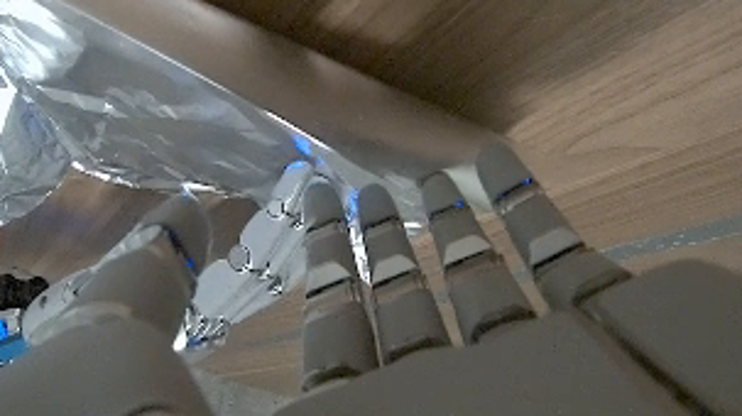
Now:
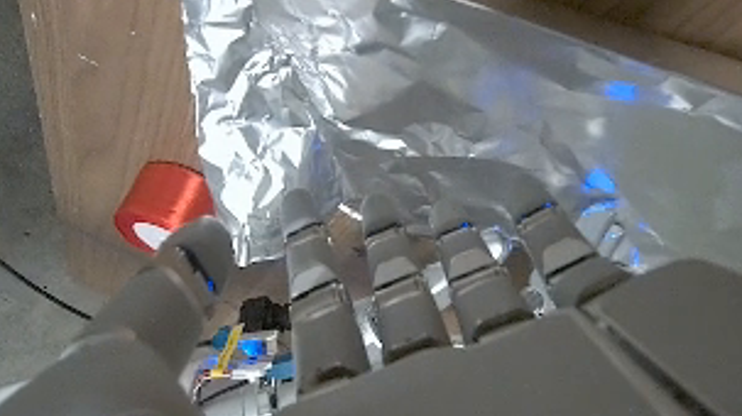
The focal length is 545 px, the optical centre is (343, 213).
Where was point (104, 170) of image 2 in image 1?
out of view
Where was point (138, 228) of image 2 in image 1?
out of view
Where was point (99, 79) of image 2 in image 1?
out of view
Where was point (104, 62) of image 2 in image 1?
out of view
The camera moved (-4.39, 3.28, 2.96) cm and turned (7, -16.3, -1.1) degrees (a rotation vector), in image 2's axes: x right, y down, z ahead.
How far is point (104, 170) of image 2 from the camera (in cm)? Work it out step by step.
In image 1: out of view, so can't triangulate
Depth ≈ 45.8 cm
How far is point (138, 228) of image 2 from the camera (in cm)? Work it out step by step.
In image 1: out of view, so can't triangulate
Depth ≈ 41.9 cm
